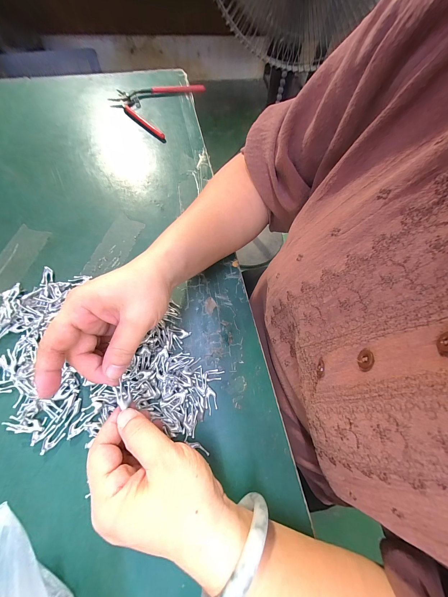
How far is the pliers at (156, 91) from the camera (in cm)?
41.5
